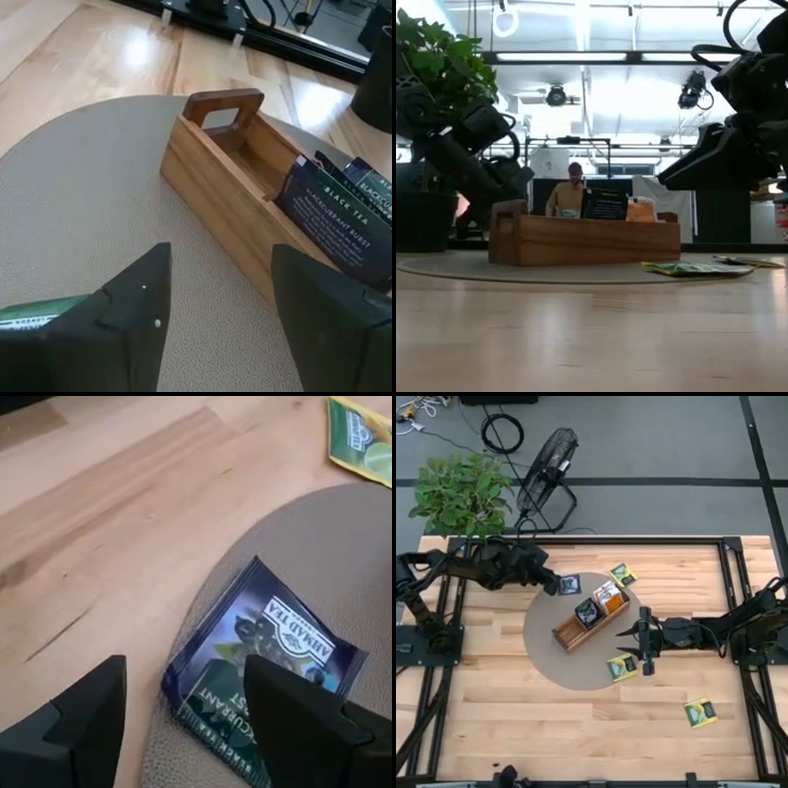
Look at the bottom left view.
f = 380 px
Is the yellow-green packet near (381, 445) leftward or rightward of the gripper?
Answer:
right
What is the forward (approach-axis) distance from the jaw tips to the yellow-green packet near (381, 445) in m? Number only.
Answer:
0.156
